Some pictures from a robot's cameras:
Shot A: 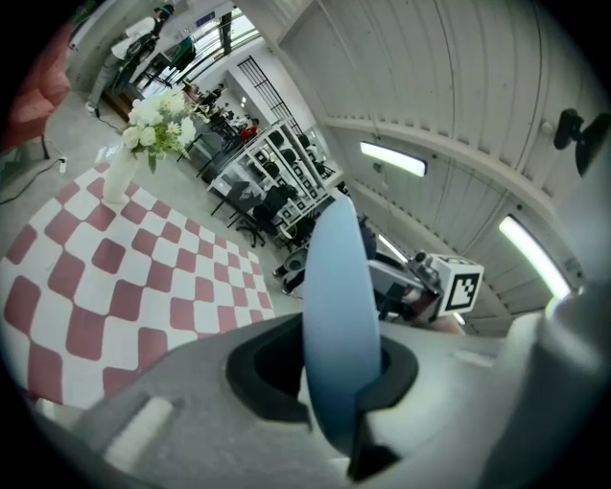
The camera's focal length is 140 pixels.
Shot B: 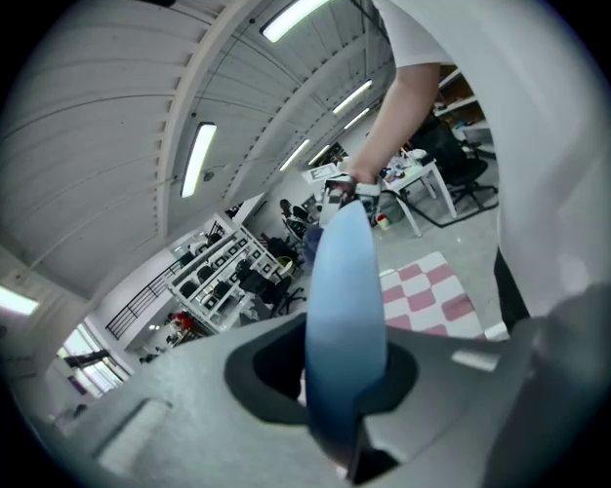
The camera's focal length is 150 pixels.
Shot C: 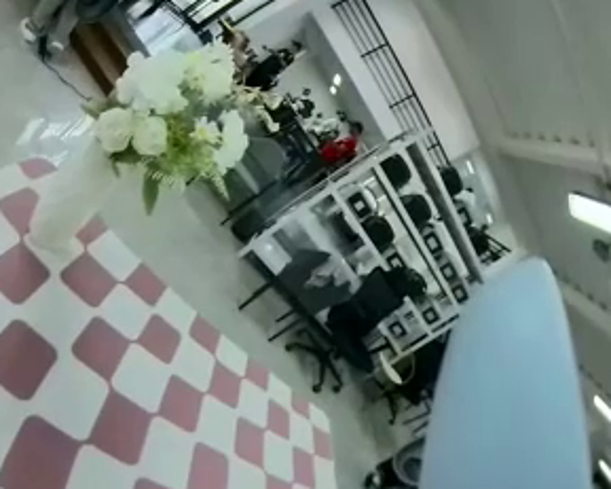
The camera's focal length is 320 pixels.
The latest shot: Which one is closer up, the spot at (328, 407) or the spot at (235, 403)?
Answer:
The spot at (235, 403)
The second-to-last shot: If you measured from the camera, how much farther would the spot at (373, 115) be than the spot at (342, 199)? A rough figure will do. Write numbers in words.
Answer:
Thirteen feet
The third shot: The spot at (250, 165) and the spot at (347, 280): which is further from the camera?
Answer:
The spot at (250, 165)
